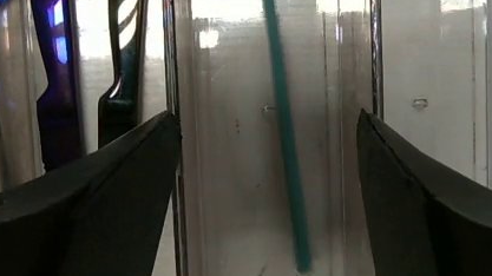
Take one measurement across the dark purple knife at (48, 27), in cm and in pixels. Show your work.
Actual size ~ 1.6 cm
Edges: (35, 29), (71, 26)
Size in the image = sqrt((71 - 35)**2 + (29 - 26)**2) = 36 px
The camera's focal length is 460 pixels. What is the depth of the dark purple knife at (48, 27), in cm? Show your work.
Distance = focal length * actual size / size in the image = 460 * 1.6 / 36 = 20.4 cm
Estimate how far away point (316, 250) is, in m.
0.244
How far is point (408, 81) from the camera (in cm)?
24.3
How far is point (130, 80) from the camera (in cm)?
22.6
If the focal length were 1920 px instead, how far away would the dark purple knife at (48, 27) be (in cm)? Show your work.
Distance = focal length * actual size / size in the image = 1920 * 1.6 / 36 = 85.3 cm
